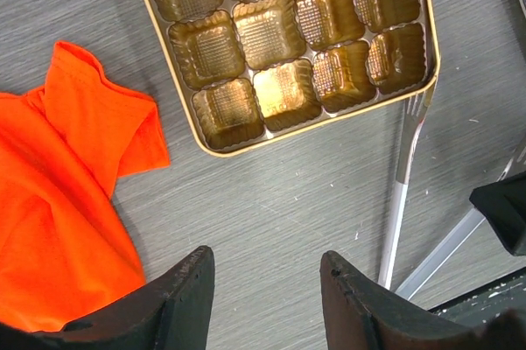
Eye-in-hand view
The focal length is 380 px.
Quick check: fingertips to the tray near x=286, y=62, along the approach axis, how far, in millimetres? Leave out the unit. 185
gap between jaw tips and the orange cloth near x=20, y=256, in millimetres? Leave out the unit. 216
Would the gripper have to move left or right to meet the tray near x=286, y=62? right
